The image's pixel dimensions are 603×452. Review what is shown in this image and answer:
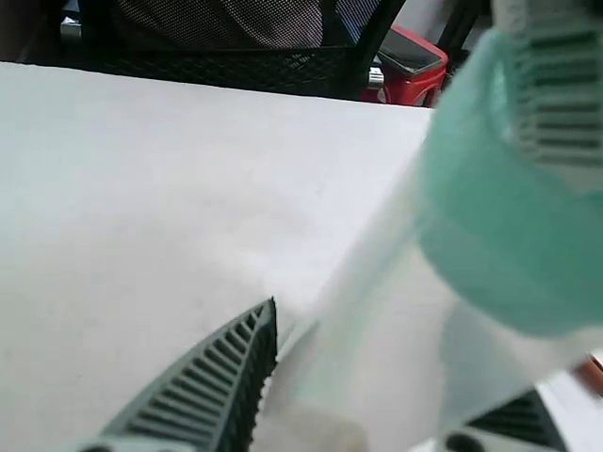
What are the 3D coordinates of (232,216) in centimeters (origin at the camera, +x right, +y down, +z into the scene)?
(-4.7, -0.6, 29.1)

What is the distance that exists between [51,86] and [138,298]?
220 mm

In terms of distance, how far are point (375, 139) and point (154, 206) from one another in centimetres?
19.5

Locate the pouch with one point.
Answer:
(499,217)

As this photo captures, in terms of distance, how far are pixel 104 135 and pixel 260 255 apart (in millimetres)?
157

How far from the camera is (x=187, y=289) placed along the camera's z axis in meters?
0.247

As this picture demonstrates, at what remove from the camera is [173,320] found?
0.233 metres

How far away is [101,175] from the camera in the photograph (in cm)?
29.3

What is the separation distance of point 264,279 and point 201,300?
3.9 centimetres

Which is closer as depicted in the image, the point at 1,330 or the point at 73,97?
the point at 1,330

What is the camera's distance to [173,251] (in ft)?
0.862

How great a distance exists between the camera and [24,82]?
345mm

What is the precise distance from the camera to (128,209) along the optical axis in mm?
278

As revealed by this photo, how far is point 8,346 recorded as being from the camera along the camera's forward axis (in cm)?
20.9

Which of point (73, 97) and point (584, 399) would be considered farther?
point (73, 97)

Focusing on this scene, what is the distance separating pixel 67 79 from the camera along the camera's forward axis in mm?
356

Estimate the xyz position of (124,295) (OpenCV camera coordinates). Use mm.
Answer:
(-98, 40, 238)
